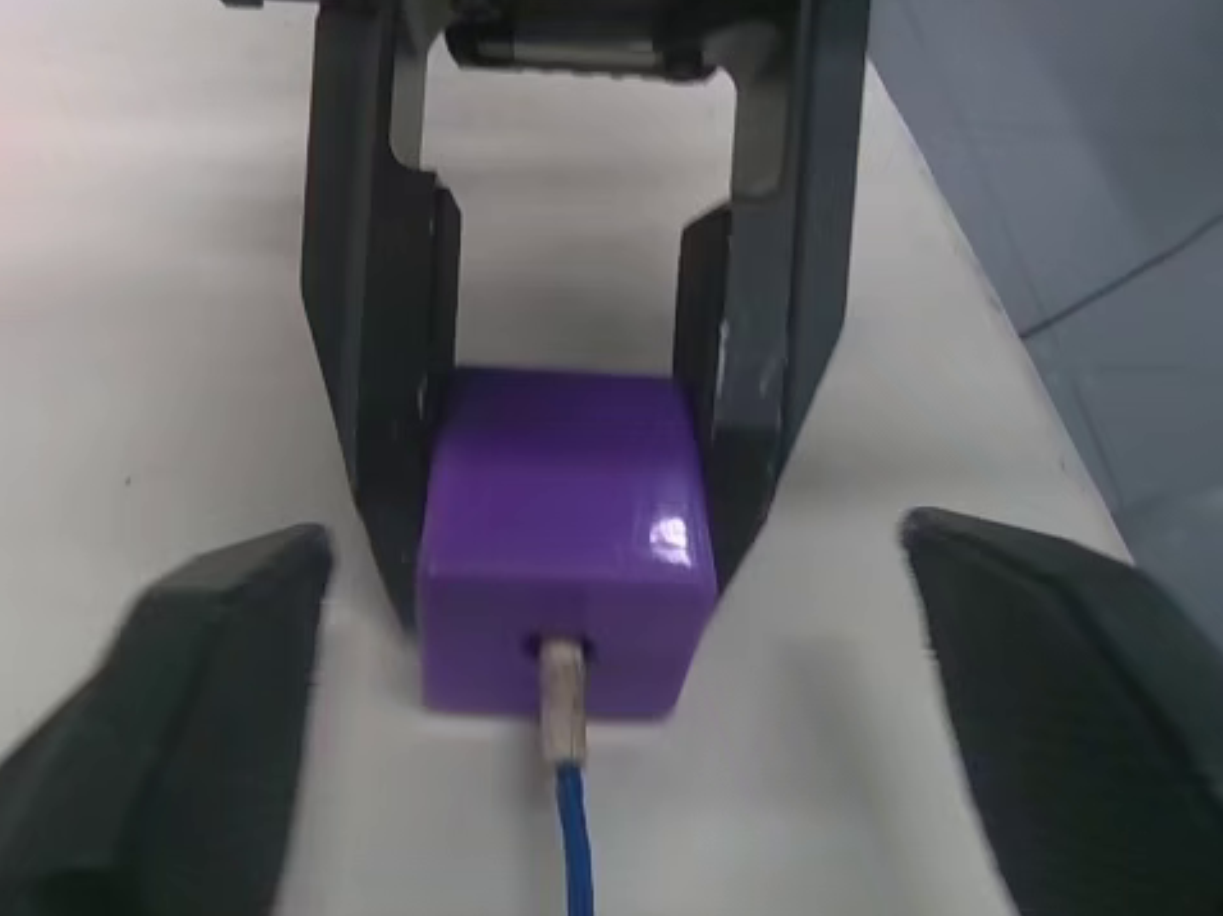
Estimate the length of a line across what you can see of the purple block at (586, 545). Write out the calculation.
Actual size: about 2.8 cm
Opposite edges: (424, 539), (710, 550)
Apparent size = sqrt((710 - 424)^2 + (550 - 539)^2) = 286 px
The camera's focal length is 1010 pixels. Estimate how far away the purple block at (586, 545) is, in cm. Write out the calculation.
Depth = focal length * actual size / apparent size = 1010 * 2.8 / 286 = 9.9 cm
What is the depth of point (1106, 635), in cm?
6.6
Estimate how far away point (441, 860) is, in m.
0.107
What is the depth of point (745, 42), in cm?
11.5
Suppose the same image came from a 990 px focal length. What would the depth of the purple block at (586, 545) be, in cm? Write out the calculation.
Depth = focal length * actual size / apparent size = 990 * 2.8 / 286 = 9.7 cm
